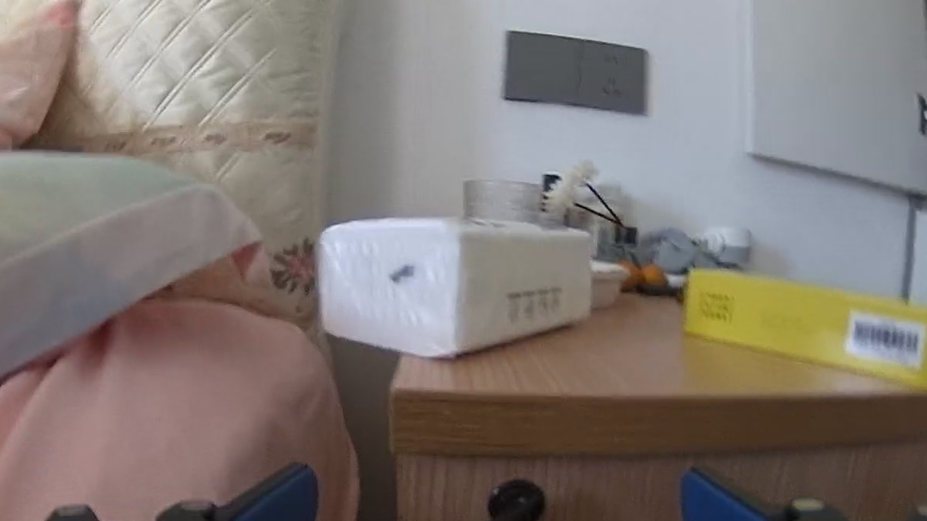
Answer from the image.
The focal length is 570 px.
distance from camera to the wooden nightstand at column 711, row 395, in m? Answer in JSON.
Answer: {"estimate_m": 0.214}
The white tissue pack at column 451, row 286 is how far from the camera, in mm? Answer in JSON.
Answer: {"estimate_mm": 233}
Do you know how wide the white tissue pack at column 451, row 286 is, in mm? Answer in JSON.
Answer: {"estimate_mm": 56}
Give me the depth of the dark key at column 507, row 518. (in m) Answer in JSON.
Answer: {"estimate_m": 0.197}
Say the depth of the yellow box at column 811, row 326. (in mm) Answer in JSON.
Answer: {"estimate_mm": 279}
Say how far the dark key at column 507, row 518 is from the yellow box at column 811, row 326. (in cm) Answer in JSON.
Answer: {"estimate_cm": 19.8}
